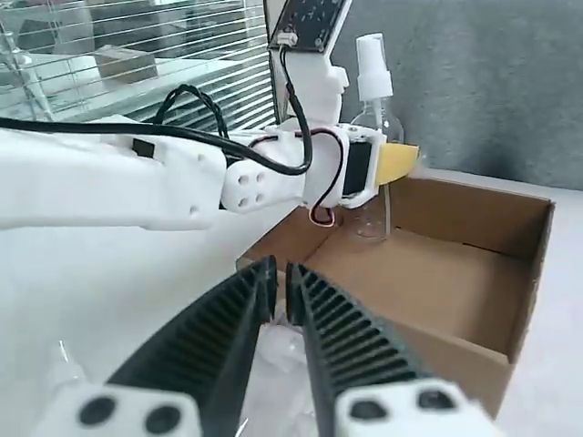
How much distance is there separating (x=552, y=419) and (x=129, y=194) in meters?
0.23

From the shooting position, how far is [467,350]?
0.20 metres

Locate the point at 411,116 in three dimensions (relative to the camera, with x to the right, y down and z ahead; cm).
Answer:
(13.6, -12.3, 49.7)

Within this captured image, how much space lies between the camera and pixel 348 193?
24.3 cm

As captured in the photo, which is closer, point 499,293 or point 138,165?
point 138,165

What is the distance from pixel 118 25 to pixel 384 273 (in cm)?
80.8

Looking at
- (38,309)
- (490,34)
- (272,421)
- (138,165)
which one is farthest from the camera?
(490,34)

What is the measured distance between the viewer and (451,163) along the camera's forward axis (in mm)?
494

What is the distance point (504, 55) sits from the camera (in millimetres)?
415

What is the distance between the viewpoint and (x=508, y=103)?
1.416 ft

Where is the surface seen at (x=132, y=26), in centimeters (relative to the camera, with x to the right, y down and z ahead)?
(-34.8, -40.3, 86.5)

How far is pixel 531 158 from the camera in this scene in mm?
444

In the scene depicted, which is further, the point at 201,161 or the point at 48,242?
the point at 48,242

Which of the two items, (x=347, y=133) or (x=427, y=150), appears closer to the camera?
(x=347, y=133)

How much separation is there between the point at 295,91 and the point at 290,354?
0.16m

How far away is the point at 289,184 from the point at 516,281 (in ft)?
0.66

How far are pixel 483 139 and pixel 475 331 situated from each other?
27.1cm

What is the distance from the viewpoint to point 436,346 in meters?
0.21

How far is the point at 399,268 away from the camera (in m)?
0.32

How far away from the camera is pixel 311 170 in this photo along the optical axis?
0.23 metres

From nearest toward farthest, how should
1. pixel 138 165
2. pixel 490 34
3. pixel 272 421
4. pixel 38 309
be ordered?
pixel 138 165, pixel 272 421, pixel 38 309, pixel 490 34

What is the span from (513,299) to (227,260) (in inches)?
8.59

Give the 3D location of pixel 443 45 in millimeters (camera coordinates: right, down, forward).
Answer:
(154, -185, 440)
